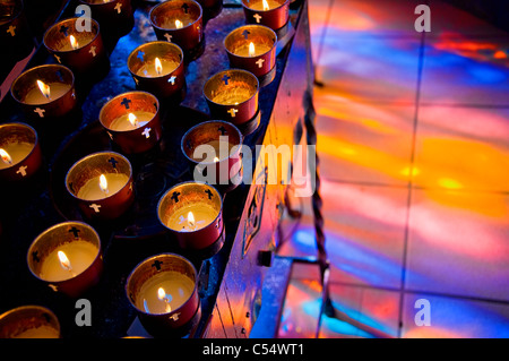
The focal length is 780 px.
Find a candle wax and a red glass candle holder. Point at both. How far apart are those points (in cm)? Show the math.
Candle wax: at (75, 258), depth ≈ 63.3 cm
Red glass candle holder: at (165, 294), depth ≈ 62.0 cm
Gap in the image plane ≈ 8.0 cm
Depth gap = 63.3 - 62.0 = 1.3 cm
Distance = sqrt(gap in the image plane^2 + depth gap^2) = sqrt(8.0^2 + 1.3^2) = 8.1 cm
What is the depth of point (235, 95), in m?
0.717
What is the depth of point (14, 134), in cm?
67.7
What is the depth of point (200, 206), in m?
0.667
